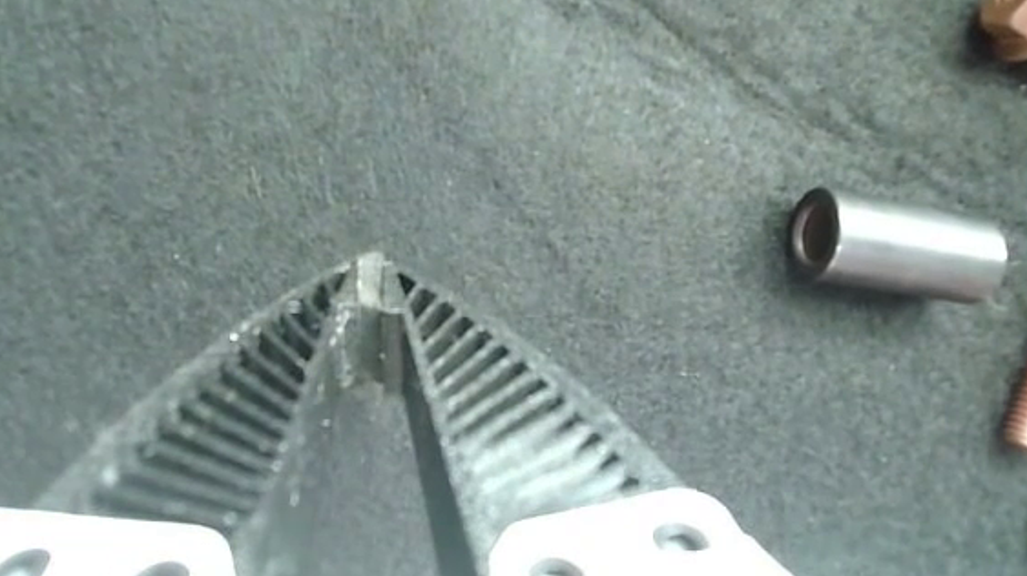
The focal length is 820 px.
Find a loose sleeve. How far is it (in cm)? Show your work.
Pixel: (898, 246)
Endpoints: (887, 293), (905, 207)
Size in the image = sqrt((905 - 887)^2 + (293 - 207)^2) = 88 px
Actual size: about 1.6 cm
Depth = focal length * actual size / size in the image = 820 * 1.6 / 88 = 14.9 cm
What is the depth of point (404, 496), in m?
0.143
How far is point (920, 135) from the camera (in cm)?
16.9
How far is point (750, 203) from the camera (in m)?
0.161
